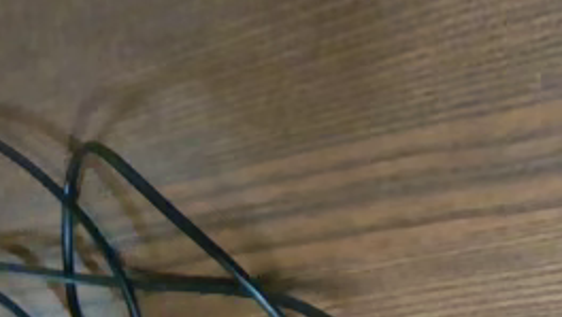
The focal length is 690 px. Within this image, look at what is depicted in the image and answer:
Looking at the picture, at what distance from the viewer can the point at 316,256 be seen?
218 mm

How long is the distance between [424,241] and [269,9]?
0.266ft

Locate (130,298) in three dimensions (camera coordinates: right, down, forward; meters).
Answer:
(-0.053, 0.051, 0.251)

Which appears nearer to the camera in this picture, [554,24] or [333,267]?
[554,24]

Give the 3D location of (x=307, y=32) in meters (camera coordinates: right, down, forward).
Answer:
(0.008, -0.035, 0.203)

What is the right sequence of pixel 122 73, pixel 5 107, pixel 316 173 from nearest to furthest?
1. pixel 316 173
2. pixel 122 73
3. pixel 5 107

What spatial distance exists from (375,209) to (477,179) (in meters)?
0.032

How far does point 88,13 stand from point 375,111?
0.098m

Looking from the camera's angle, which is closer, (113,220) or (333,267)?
(333,267)

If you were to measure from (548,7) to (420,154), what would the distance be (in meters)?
0.052

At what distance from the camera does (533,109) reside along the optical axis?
181 mm

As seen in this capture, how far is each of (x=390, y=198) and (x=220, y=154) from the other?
0.186 ft

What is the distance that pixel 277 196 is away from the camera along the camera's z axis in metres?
0.219

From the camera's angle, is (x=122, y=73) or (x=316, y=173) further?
(x=122, y=73)

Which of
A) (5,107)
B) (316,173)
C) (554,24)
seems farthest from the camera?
(5,107)

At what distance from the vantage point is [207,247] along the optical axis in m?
0.234

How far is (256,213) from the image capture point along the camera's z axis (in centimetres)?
22.4

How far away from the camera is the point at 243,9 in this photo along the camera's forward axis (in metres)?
0.209

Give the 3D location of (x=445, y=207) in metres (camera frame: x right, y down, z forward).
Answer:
(0.048, 0.014, 0.197)

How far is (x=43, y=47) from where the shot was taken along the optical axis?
24.3 centimetres

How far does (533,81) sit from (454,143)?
27 millimetres

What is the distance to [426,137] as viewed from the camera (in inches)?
7.66

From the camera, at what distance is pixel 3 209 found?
0.268m
